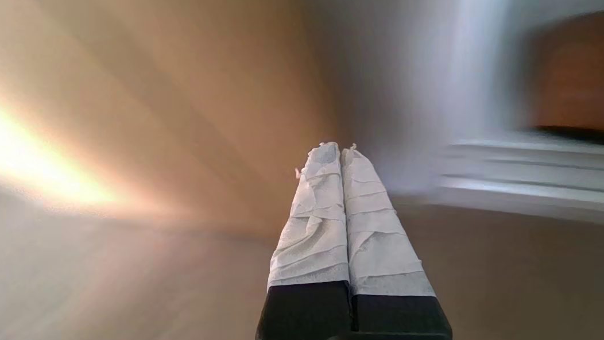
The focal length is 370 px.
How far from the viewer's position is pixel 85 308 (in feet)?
2.83

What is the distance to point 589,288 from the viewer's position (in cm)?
61.1

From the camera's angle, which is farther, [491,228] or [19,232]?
[19,232]

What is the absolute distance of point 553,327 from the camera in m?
0.60

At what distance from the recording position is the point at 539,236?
66.6 centimetres

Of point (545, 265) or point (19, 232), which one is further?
point (19, 232)

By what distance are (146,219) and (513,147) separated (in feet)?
2.67

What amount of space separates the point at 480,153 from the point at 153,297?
73.8 cm

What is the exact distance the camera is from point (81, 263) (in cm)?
91.9

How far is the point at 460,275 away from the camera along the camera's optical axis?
2.216 ft

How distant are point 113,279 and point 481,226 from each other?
31.86 inches

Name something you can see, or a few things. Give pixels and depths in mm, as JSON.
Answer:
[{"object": "blurred pillow", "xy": [587, 72], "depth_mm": 618}]

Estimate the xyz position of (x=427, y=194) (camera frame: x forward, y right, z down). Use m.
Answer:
(0.730, 0.246, 0.049)

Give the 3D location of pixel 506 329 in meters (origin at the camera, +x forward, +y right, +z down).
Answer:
(0.620, 0.343, 0.268)

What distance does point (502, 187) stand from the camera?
0.66m

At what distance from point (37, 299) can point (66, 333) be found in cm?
13.9

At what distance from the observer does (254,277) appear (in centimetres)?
76.2
